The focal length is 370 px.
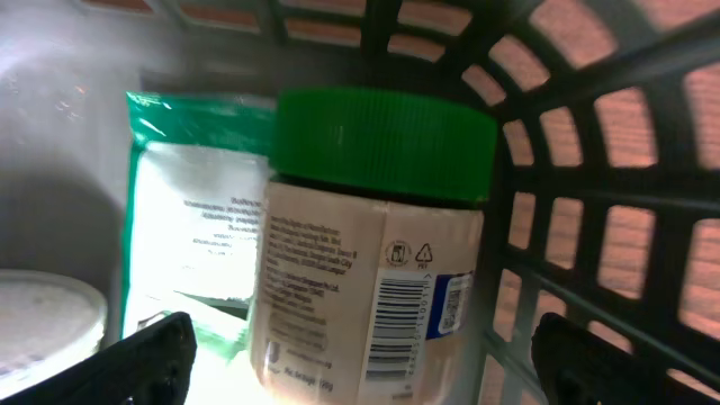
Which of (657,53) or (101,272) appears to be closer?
(657,53)

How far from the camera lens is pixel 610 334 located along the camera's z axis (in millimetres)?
94

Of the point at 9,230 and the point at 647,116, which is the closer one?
the point at 647,116

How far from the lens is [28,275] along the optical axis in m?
0.149

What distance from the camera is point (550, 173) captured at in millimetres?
120

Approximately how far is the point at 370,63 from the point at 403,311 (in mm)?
94

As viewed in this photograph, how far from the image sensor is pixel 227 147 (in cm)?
13.9

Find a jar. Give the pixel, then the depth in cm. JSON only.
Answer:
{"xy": [377, 259], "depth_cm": 8.2}

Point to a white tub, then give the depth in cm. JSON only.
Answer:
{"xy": [46, 315], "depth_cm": 12.4}

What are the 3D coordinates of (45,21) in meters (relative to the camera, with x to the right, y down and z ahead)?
(-0.115, -0.066, 0.132)

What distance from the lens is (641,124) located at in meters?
0.083

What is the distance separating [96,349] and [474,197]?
0.466 ft

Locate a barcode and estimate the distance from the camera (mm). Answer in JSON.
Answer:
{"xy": [387, 326], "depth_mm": 85}

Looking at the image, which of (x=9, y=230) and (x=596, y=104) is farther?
(x=9, y=230)

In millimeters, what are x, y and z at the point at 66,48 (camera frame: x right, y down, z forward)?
(-114, -60, 140)

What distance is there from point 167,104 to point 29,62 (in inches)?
2.29

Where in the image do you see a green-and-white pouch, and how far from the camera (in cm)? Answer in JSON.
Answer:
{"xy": [198, 214], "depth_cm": 14.0}

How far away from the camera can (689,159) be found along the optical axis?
7.5cm

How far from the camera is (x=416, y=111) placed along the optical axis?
0.264ft

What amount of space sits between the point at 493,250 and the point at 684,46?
3.70 inches

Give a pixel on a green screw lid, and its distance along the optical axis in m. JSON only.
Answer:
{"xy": [383, 142], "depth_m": 0.081}

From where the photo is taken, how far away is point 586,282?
4.05 inches
